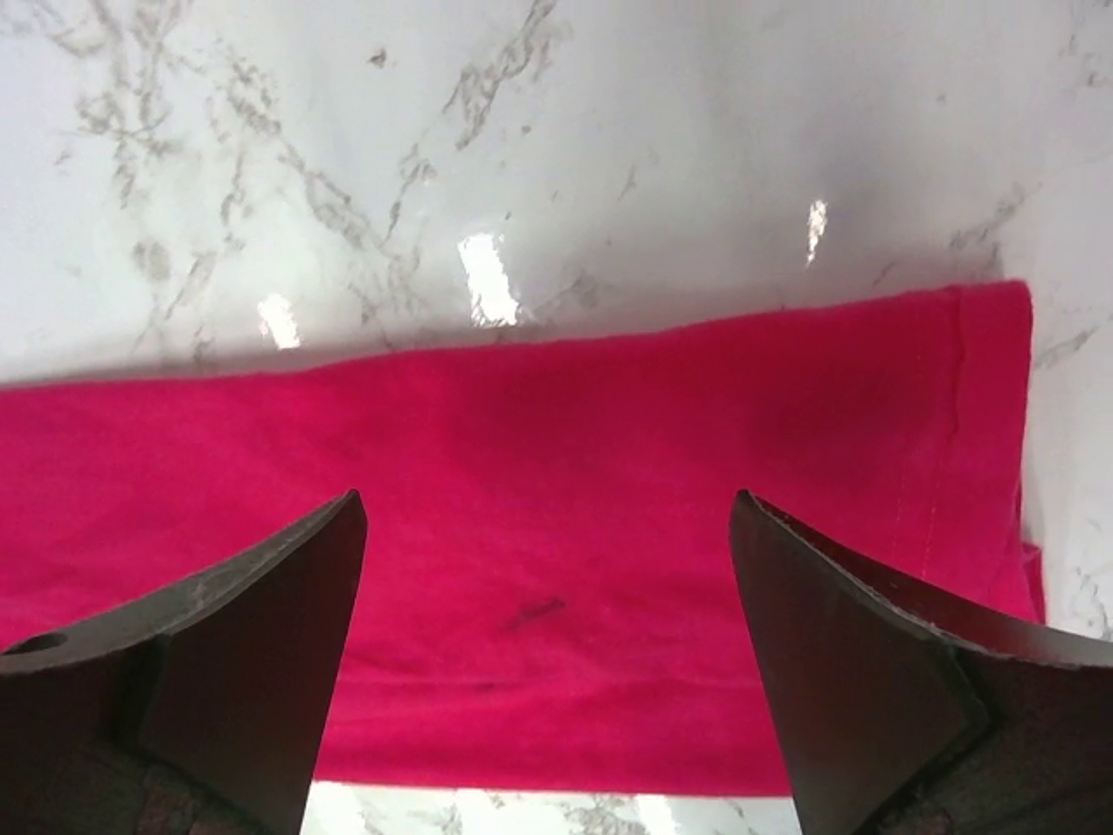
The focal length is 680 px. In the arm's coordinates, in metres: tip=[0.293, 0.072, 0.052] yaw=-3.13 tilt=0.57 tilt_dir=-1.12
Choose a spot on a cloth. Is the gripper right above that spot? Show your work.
Cloth: at (546, 639)
Going straight down, the gripper lands at: (578, 455)
Gap right in the image ≈ -0.010 m
Gap up in the image ≈ -0.060 m
Image right, in the arm's axes = (cos(yaw), sin(yaw)) = (cos(-3.13), sin(-3.13)) = (-1.000, -0.012)
Image up, in the arm's axes = (-sin(yaw), cos(yaw)) = (0.012, -1.000)
Move = gap right · image right + gap up · image up = -0.010 · (-1.000, -0.012) + (-0.060) · (0.012, -1.000) = (0.009, 0.060) m
New position = tip + move = (0.293, 0.072) + (0.009, 0.060) = (0.302, 0.132) m
Length of the move = √(0.009² + 0.060²) = 0.061 m
Lined up (within 0.02 m)? 0.061 ≥ 0.02, so no
